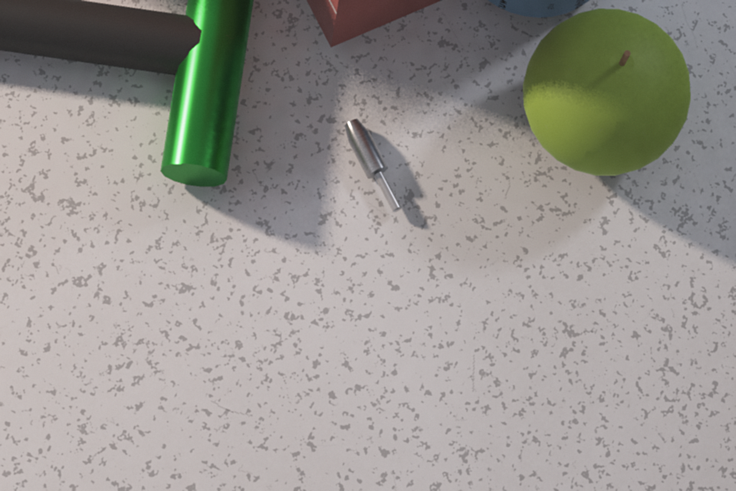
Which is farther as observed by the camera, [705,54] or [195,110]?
[705,54]

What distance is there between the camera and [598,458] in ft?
2.583

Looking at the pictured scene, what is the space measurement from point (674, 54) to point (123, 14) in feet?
0.728

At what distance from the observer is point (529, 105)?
0.791m

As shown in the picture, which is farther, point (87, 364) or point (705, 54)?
point (705, 54)

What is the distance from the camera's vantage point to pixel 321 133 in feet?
2.684

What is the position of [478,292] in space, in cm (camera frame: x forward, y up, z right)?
(80.3, -1.9, 4.5)

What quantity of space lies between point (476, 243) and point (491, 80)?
0.072 m

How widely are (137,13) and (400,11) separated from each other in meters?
0.110

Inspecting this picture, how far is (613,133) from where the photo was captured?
77.2 cm

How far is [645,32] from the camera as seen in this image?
78.0cm

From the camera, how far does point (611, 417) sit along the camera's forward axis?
79.3 cm

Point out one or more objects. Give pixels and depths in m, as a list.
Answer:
- plug (370, 159): 0.806 m

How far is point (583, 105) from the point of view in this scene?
2.527ft

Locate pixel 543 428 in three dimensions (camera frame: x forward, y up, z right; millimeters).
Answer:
(789, -73, 70)

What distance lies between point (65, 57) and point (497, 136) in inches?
7.13

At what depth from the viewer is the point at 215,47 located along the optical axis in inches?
31.38
